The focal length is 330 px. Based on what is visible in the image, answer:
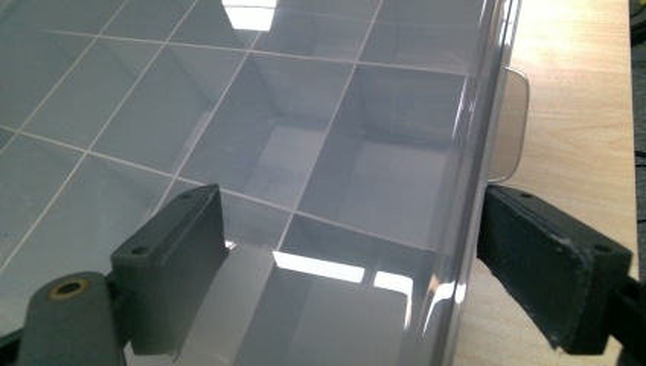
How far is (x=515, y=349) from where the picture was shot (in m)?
0.142

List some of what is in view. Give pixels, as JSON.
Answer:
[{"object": "box", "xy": [230, 99]}]

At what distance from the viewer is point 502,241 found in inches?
3.34

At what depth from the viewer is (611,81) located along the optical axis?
7.43 inches

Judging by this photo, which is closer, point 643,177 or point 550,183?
point 550,183

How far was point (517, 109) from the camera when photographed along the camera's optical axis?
19.4cm

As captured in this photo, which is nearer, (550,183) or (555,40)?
(550,183)

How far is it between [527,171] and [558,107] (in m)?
0.047

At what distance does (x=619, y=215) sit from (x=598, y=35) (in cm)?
12.1

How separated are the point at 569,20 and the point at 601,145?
0.316ft

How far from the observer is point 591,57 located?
0.652 feet

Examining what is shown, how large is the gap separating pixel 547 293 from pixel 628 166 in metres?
0.144

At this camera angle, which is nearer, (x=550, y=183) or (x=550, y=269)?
(x=550, y=269)

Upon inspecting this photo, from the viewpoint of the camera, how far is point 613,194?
0.161m

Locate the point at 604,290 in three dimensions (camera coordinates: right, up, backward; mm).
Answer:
(56, -21, -65)

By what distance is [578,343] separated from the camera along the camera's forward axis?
0.067 metres

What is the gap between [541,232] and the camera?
7.3 centimetres

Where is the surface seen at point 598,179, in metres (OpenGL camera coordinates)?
(0.139, 0.002, -0.166)
